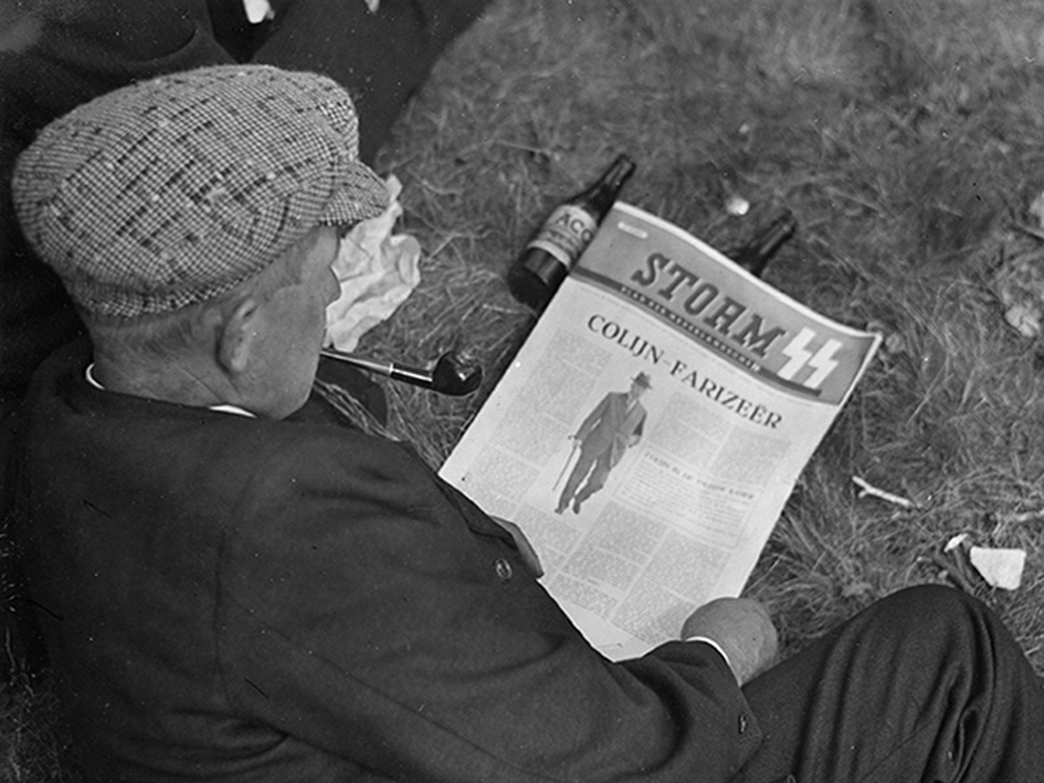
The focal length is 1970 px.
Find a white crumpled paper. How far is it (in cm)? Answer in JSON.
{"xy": [373, 275], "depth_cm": 190.8}
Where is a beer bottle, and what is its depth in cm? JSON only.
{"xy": [566, 237], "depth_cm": 189.4}
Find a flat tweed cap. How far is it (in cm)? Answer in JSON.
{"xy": [190, 185], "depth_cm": 132.8}
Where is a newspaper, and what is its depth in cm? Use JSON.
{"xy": [656, 428], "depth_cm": 180.7}
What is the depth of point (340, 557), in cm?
137.0
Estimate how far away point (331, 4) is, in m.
1.776
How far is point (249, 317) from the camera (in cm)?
138.2
